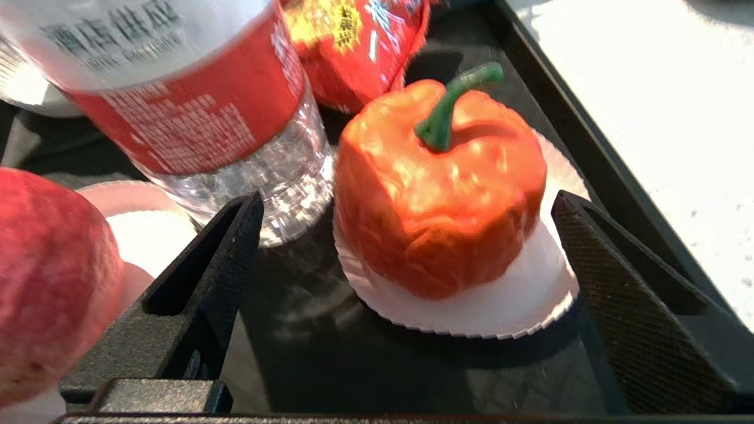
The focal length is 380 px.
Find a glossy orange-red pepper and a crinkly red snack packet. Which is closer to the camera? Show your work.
Glossy orange-red pepper: pixel (438, 208), depth ≈ 11.1 cm
Crinkly red snack packet: pixel (357, 37), depth ≈ 17.1 cm
Compare the depths: 11.1 < 17.1
Answer: glossy orange-red pepper
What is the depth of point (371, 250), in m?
0.13
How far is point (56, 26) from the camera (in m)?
0.08
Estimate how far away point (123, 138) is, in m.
0.11
